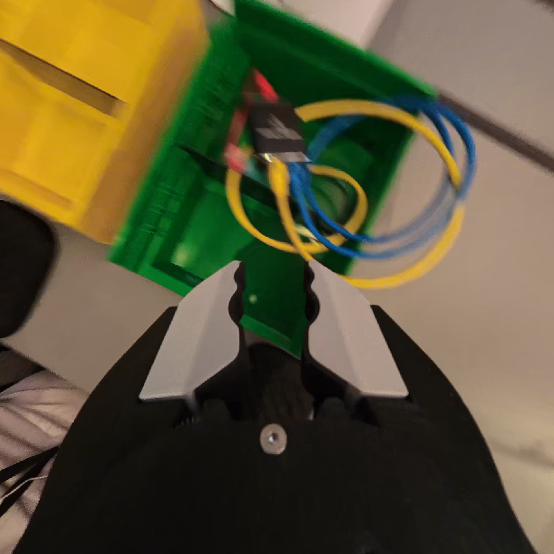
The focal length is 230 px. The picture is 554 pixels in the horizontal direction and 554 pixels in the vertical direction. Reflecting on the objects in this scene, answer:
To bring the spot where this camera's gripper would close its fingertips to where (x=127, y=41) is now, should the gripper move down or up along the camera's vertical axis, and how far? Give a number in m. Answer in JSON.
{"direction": "up", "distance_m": 0.310}

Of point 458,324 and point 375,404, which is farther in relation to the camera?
point 458,324

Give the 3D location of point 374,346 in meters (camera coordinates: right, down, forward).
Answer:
(0.032, 0.023, 0.076)

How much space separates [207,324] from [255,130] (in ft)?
0.638

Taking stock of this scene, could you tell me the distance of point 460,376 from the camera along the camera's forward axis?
31.9 cm

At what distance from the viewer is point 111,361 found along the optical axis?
0.330 m

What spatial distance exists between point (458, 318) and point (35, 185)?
602 mm

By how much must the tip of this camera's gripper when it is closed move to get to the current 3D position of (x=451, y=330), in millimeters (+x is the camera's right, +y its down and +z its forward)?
(241, 81, 173)

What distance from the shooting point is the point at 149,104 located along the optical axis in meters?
0.242

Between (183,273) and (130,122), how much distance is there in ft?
0.557

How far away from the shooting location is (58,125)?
32.1cm

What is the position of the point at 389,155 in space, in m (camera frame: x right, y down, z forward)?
(0.121, -0.129, 0.249)

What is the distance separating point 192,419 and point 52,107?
1.542 feet

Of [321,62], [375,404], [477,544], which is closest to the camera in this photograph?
[477,544]

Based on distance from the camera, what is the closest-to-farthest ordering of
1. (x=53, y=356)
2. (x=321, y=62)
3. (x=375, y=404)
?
(x=375, y=404)
(x=321, y=62)
(x=53, y=356)

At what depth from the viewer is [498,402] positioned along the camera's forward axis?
31.8 cm

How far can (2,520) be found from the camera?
25.2cm

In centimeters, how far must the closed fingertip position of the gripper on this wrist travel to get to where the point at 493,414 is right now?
39.6

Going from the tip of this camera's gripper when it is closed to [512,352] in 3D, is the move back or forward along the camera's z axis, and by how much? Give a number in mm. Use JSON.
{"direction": "forward", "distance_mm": 172}

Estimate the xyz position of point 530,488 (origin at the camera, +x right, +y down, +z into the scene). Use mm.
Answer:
(349, 291, 320)

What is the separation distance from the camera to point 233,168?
8.57 inches

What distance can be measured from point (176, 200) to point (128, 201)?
0.060 meters

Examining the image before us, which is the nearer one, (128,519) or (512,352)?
(128,519)

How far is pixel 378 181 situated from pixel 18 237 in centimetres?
45.8

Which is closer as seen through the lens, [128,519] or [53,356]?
[128,519]

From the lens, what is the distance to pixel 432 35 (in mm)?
310

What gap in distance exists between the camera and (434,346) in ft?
1.048
